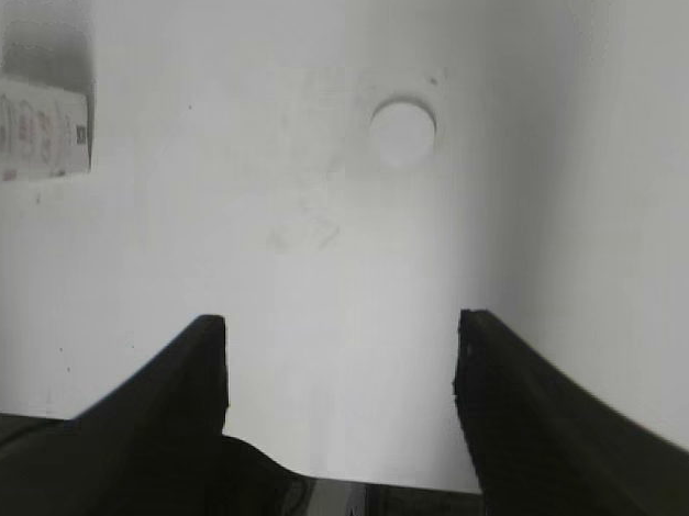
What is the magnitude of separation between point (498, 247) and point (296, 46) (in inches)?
6.67

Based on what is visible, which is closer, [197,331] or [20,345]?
[197,331]

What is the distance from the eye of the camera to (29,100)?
27.7 centimetres

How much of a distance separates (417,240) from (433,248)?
0.011 m

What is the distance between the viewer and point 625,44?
290 mm

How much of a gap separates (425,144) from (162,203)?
170 mm

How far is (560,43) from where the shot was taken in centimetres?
29.5

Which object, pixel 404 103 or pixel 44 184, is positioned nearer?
pixel 404 103

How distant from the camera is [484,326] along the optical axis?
4.28 inches

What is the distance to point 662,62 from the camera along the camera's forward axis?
28.9 centimetres

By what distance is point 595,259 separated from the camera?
0.319 meters

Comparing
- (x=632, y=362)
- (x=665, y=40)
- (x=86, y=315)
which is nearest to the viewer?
(x=665, y=40)

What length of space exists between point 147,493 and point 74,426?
1.4 centimetres

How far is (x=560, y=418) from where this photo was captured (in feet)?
0.257

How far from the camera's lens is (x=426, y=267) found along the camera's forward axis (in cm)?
33.4

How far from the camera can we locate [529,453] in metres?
0.083

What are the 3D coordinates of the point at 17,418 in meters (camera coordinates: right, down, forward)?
(-0.235, 0.115, 0.396)

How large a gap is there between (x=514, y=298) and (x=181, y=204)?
0.216m

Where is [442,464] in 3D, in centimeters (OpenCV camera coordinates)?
(6.4, 13.6, 36.1)

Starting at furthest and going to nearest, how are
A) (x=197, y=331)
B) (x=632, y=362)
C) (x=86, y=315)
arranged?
(x=86, y=315) > (x=632, y=362) > (x=197, y=331)

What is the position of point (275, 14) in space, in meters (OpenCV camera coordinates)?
(-0.040, -0.142, 0.311)

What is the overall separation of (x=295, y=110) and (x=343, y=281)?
0.361 feet

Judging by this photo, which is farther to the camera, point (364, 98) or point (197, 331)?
point (364, 98)
